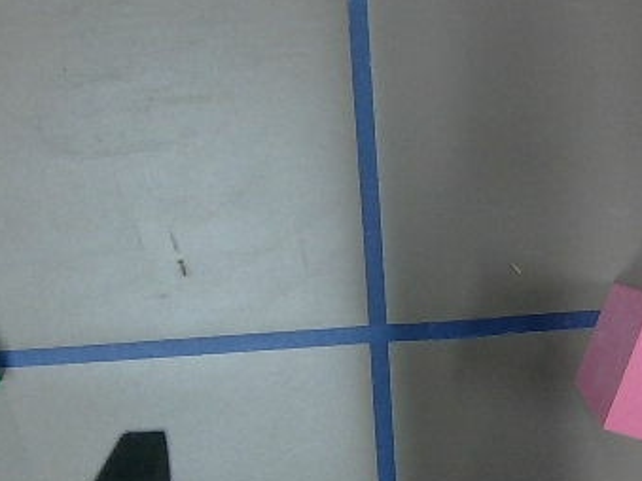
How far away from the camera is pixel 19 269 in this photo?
1.573 feet

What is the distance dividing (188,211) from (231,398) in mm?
106

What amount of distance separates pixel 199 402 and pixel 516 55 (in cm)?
25.0

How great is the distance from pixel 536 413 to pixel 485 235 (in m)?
0.104

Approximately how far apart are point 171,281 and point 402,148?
14.1 cm

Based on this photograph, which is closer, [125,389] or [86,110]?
[86,110]

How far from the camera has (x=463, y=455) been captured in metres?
0.489

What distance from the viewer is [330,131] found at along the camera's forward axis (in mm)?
455

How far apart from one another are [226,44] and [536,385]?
244mm

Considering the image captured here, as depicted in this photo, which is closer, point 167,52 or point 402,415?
point 167,52

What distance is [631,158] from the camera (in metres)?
0.449

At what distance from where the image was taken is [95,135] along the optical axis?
46.2 centimetres

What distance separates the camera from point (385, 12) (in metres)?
0.440

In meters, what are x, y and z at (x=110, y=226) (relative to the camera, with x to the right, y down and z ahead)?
(-0.110, -0.008, 0.472)

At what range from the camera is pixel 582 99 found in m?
0.444

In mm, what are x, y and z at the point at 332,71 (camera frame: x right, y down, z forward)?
(6, -86, 448)

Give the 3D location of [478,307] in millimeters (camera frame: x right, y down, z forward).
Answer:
(84, 36, 471)

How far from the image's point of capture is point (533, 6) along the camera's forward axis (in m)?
0.436

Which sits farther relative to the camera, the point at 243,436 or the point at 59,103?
the point at 243,436

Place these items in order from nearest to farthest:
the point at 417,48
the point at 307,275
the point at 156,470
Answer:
the point at 156,470 < the point at 417,48 < the point at 307,275

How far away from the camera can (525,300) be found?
0.468 metres

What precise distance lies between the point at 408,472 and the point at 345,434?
41 mm

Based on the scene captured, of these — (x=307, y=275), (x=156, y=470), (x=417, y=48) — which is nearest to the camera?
(x=156, y=470)
